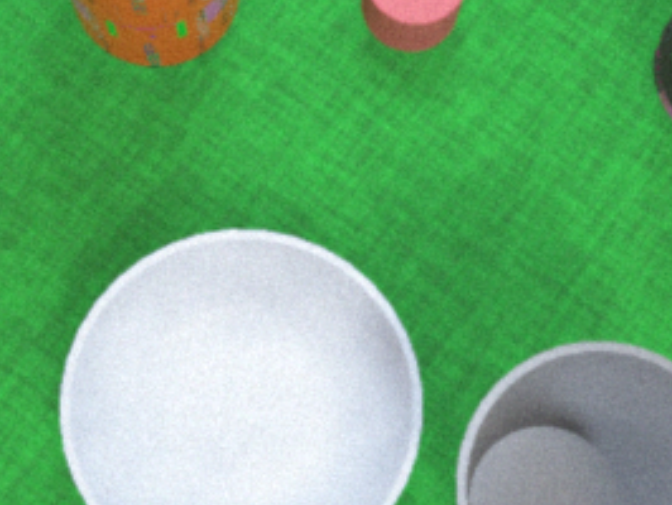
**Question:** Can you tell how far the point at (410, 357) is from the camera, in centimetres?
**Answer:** Roughly 49.2cm.

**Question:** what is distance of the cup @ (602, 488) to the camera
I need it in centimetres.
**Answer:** Roughly 51.2cm.

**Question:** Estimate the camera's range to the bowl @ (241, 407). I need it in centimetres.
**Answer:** Roughly 51.5cm.

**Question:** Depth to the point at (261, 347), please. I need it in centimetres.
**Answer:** Roughly 52.1cm.

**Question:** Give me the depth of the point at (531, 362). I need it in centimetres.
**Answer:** Roughly 42.1cm.

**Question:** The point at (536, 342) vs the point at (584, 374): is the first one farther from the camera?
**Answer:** Yes.

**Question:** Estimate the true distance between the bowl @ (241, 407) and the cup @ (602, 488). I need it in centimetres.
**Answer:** Roughly 14.1cm.

